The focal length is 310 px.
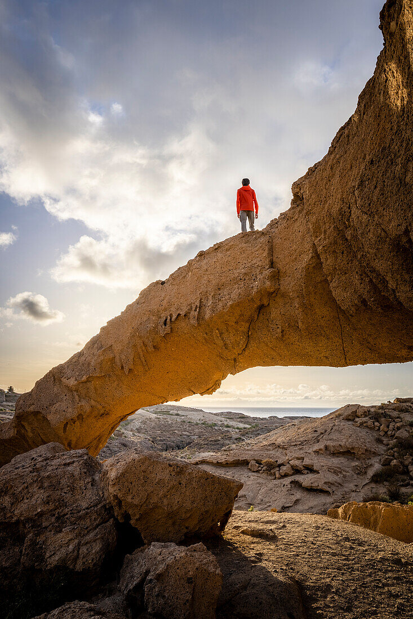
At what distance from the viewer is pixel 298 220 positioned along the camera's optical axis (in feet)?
12.7

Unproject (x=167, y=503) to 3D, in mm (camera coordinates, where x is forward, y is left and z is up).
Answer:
(2906, 369, -1822)

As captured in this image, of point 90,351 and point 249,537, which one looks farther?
point 90,351

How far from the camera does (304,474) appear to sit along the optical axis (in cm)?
804

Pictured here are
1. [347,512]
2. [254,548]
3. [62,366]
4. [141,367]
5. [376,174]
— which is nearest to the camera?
[376,174]

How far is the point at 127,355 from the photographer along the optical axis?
577cm

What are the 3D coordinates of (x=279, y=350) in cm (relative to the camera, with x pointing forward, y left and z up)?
(455, -107, -61)

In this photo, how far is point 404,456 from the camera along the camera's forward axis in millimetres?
7789

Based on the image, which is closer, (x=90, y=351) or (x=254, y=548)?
(x=254, y=548)

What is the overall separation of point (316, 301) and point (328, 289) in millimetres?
207

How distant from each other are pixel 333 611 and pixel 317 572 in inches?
17.7

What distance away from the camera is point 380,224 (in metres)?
2.59

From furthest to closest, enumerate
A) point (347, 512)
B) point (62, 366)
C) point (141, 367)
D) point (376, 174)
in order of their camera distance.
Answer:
point (62, 366) > point (141, 367) > point (347, 512) > point (376, 174)

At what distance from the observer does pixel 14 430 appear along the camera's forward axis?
6.82 meters

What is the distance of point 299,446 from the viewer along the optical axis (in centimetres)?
949

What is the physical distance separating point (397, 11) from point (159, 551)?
3993 mm

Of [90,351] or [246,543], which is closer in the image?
[246,543]

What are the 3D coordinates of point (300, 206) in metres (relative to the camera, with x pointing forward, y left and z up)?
(3.89, -1.18, 1.29)

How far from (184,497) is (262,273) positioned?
270 cm

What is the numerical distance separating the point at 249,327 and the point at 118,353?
2790mm

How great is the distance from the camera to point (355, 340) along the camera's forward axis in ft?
12.7

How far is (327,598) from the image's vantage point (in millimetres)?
2182

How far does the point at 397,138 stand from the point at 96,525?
13.4 feet
